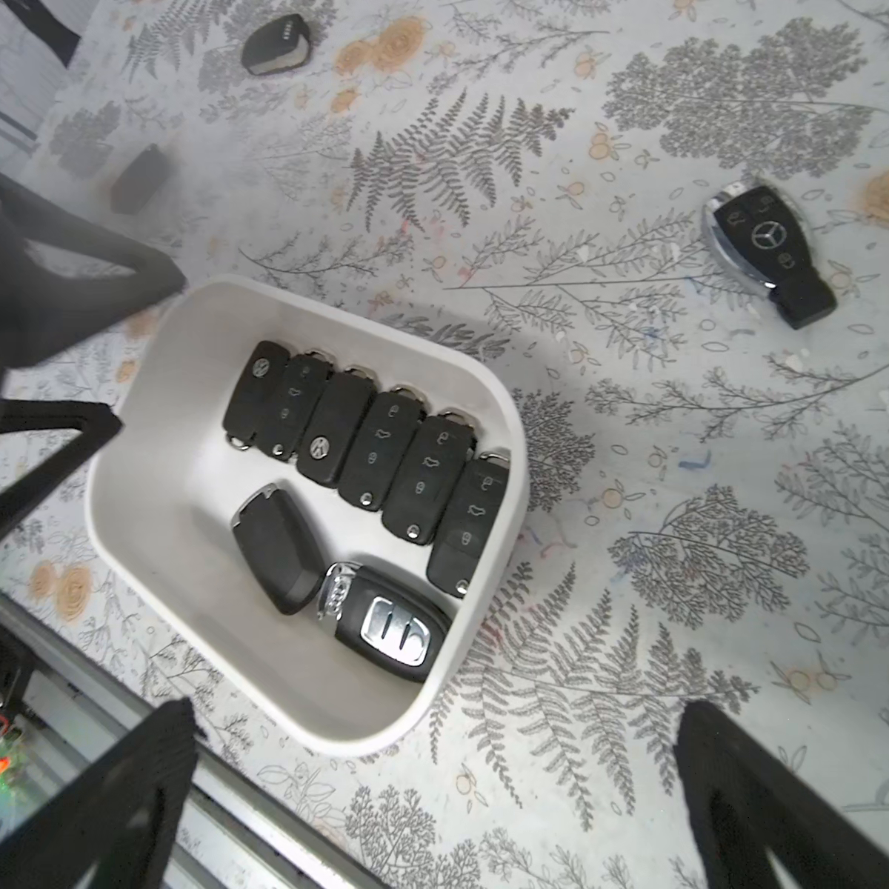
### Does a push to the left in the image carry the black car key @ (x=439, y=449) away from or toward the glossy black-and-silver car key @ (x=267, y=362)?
toward

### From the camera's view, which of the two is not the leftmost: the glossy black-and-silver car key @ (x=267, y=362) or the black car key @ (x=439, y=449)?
the black car key

